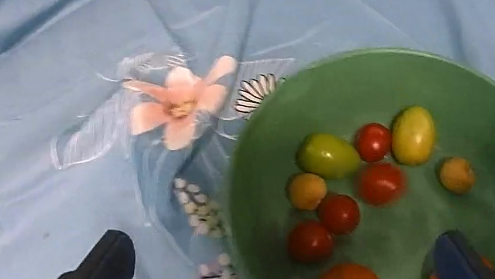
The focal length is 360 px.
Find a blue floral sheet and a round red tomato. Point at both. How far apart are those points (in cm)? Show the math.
Blue floral sheet: pixel (31, 122), depth ≈ 30.4 cm
Round red tomato: pixel (373, 138), depth ≈ 26.6 cm
Difference across the image ≈ 33.1 cm
Depth difference = 30.4 - 26.6 = 3.8 cm
Straight-line distance = √(difference across the image² + depth difference²) = √(33.1² + 3.8²) = 33.3 cm
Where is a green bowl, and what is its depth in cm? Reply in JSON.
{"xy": [351, 90], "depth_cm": 25.5}
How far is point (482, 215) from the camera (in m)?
0.235
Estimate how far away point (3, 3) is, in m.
0.347
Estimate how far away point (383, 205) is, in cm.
25.3
